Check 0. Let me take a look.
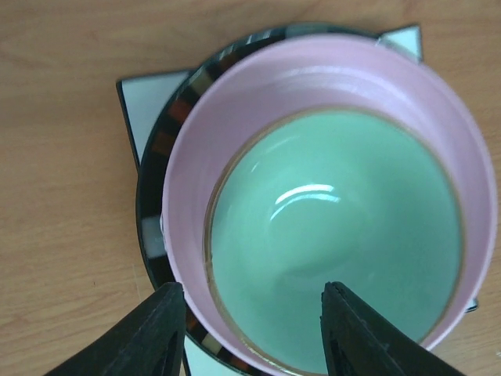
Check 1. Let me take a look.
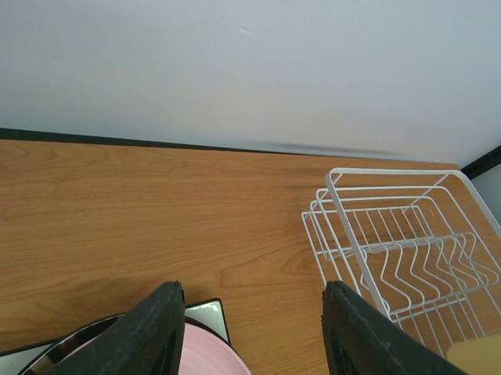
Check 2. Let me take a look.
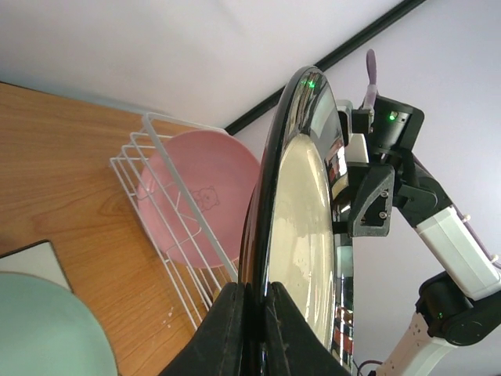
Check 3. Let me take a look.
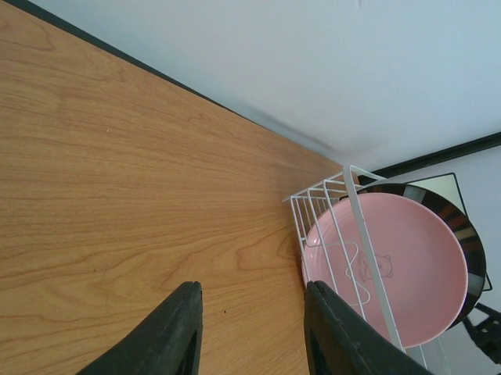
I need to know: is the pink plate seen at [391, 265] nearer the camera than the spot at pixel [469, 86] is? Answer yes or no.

Yes

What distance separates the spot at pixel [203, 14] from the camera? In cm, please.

About 27.9 cm

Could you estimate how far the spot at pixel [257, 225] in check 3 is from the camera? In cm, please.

About 39.2 cm

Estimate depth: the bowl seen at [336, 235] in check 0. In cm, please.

About 19.8 cm

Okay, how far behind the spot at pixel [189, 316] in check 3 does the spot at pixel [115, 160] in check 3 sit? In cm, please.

About 16.5 cm

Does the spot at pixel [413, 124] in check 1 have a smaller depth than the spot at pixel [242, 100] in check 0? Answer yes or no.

No

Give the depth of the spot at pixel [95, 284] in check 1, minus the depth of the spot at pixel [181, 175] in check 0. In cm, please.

15.0 cm

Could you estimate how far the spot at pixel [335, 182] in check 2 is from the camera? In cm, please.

About 24.3 cm

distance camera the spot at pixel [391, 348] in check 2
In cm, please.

About 91.6 cm

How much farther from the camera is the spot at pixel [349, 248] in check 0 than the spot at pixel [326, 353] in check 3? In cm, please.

12.5 cm

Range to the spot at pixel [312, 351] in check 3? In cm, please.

About 8.5 cm

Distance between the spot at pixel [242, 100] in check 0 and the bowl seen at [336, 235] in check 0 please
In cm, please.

About 10.3 cm

